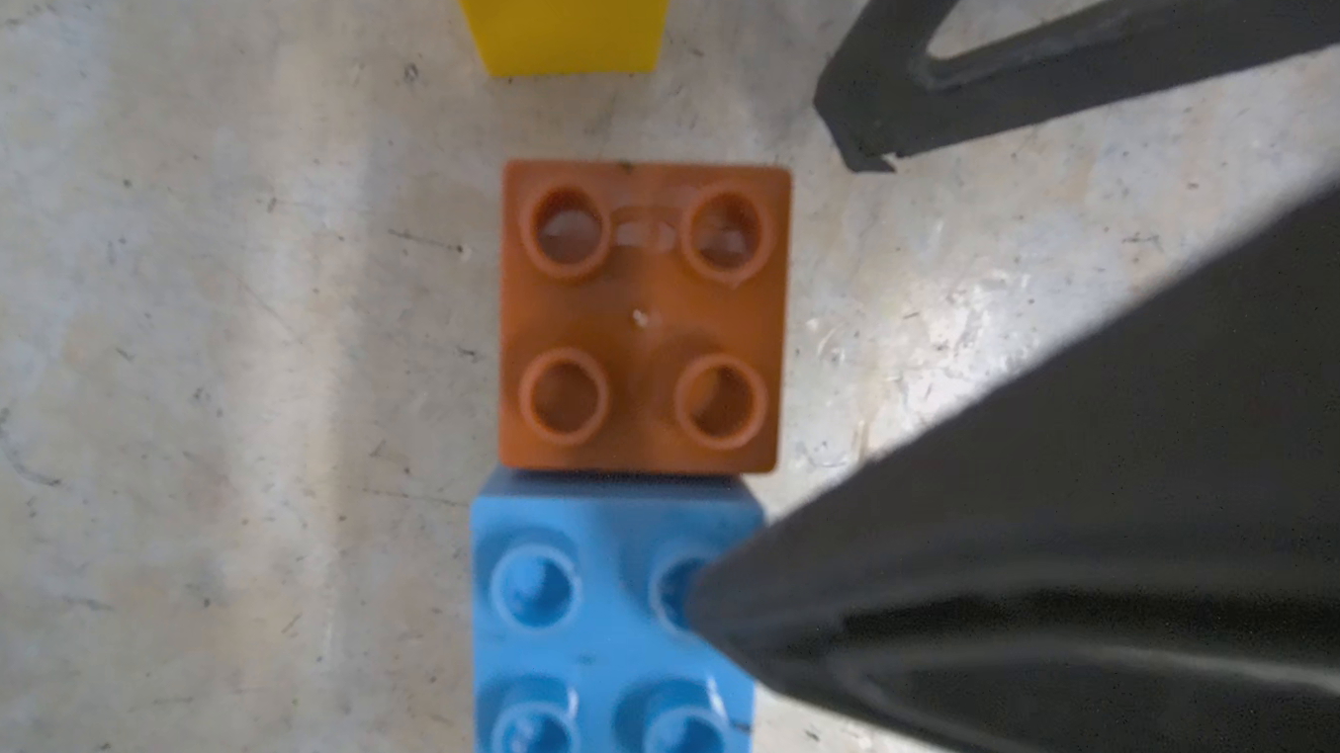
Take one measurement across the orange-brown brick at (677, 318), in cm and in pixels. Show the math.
True size ≈ 2.7 cm
Edges: (501, 313), (783, 322)
Size in the image = sqrt((783 - 501)^2 + (322 - 313)^2) = 282 px
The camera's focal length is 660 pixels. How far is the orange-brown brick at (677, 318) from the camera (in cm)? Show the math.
Depth = focal length * true size / size in the image = 660 * 2.7 / 282 = 6.3 cm
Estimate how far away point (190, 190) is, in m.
0.120
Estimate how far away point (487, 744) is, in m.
0.067
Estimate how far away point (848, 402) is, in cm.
12.4
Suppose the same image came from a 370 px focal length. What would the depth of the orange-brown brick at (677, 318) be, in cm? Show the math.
Depth = focal length * true size / size in the image = 370 * 2.7 / 282 = 3.5 cm
